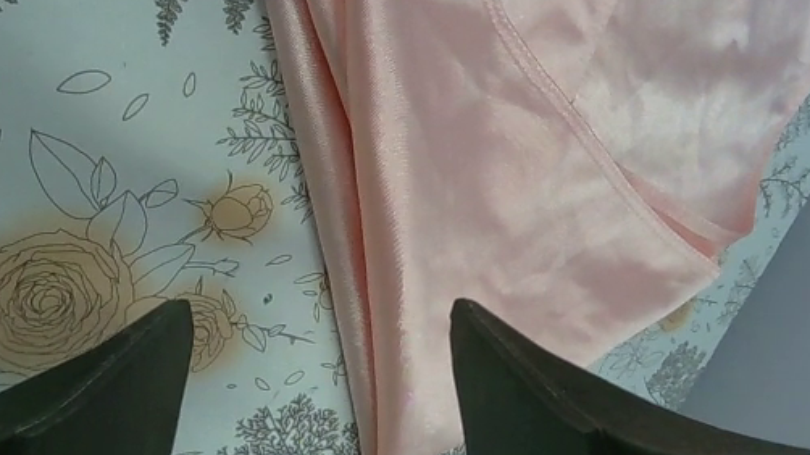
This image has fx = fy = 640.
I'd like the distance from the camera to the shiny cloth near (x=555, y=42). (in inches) 8.9 inches.
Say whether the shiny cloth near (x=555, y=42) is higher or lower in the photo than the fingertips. Higher.
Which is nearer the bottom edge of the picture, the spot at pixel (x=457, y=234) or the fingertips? The fingertips.
